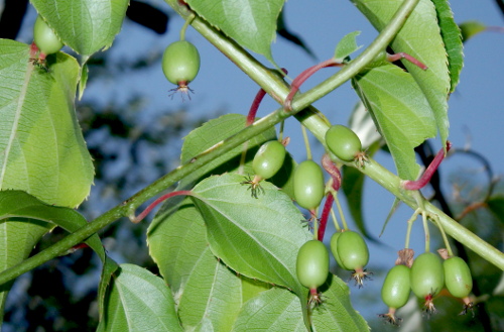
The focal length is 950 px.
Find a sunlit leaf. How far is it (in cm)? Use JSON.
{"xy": [252, 229], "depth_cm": 42.3}
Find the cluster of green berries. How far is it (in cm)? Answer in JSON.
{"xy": [425, 283], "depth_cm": 41.6}
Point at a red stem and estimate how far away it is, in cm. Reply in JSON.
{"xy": [159, 201], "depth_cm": 42.7}
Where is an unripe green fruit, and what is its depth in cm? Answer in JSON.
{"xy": [308, 185], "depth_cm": 41.2}
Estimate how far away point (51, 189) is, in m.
0.482
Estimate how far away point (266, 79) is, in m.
0.410
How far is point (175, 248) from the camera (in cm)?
47.5
